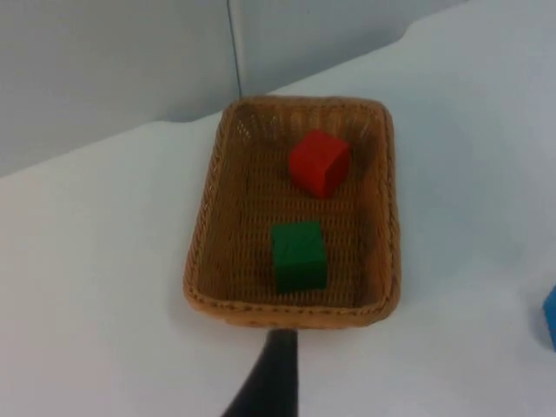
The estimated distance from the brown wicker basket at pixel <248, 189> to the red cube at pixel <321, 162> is 97 millimetres.
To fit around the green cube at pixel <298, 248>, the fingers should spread 47 millimetres.
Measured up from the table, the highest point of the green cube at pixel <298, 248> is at 65 millimetres.
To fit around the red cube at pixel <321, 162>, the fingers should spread 68 millimetres.
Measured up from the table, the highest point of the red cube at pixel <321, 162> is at 63 millimetres.
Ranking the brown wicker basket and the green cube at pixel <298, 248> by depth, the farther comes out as the brown wicker basket.
